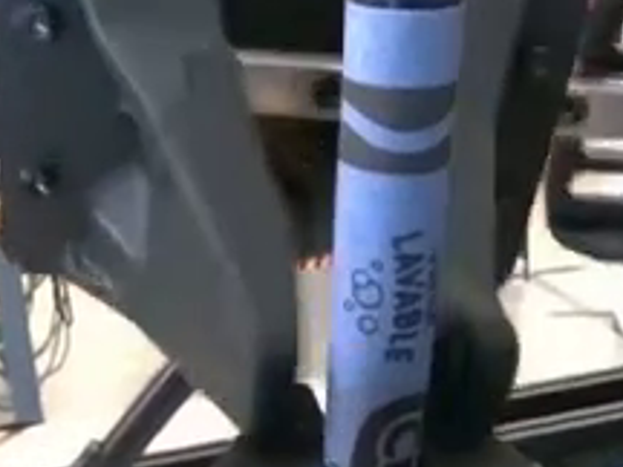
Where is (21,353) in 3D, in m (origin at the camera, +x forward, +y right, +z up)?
(1.661, -0.527, -0.217)

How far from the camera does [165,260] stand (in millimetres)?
106

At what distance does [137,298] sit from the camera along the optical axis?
0.117 m

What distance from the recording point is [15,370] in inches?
65.94

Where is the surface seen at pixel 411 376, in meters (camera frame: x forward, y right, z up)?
(0.081, 0.008, -0.012)

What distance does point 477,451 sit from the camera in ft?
0.276

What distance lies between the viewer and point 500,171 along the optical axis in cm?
14.9

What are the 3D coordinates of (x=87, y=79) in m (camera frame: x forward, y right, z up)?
(0.133, -0.032, 0.022)

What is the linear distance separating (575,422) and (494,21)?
1.857 ft

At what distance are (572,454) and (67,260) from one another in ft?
1.862

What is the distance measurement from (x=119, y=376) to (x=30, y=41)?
246.0cm

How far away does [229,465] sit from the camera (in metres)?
0.080

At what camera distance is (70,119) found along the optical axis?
136 mm

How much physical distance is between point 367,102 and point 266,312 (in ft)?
0.076

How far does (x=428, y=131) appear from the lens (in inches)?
2.96

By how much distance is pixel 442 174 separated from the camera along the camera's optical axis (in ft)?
0.256
